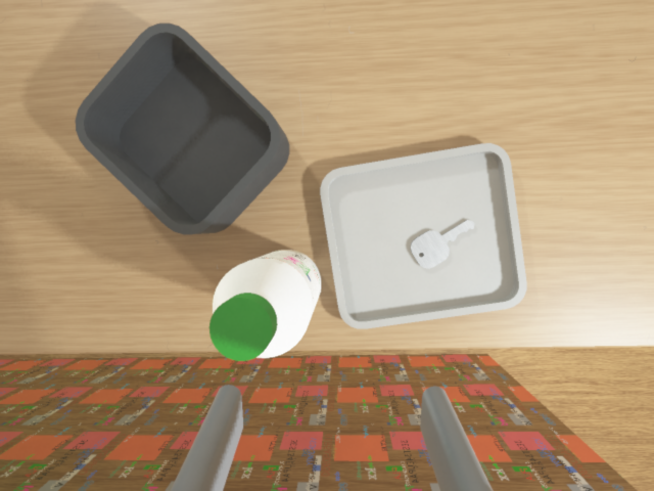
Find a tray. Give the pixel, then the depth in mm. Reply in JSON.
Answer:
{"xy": [181, 132], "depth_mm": 296}

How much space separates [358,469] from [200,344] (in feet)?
1.634

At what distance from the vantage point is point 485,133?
0.286 m

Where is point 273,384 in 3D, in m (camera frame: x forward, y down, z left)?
(1.018, 0.389, 0.151)

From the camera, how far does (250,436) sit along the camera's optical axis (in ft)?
2.515

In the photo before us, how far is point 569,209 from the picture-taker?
0.286m

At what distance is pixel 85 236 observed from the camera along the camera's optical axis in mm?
308

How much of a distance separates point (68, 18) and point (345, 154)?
0.255m

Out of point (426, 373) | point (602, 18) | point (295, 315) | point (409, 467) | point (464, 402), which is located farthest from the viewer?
point (426, 373)

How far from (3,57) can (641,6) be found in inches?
20.11

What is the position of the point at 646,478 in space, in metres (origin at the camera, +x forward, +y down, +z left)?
(1.197, 0.769, -1.056)

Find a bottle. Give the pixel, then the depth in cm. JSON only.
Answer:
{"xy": [264, 305], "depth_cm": 17.1}

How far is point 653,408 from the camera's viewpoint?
118.3cm

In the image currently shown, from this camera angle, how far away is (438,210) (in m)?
0.289

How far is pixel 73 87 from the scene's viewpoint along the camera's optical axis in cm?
30.1

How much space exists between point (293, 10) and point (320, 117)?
86mm

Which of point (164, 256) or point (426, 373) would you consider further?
point (426, 373)

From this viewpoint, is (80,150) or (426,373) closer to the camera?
(80,150)

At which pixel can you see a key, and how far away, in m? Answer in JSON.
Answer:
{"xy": [436, 244], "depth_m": 0.287}

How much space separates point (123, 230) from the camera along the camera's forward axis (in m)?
0.306
